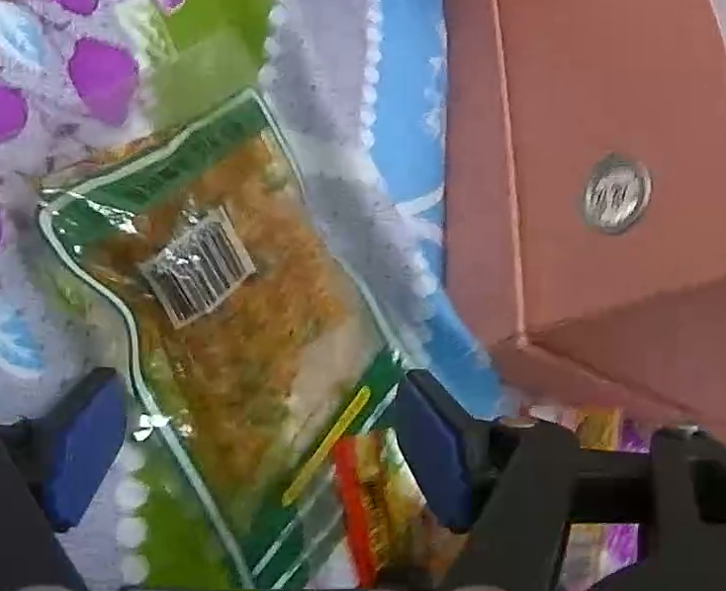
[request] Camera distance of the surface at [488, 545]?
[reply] About 75 millimeters
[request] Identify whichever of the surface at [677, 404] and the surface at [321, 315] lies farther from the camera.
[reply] The surface at [677, 404]
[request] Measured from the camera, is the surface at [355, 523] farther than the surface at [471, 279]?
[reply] Nope
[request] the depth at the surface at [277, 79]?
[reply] About 222 millimeters
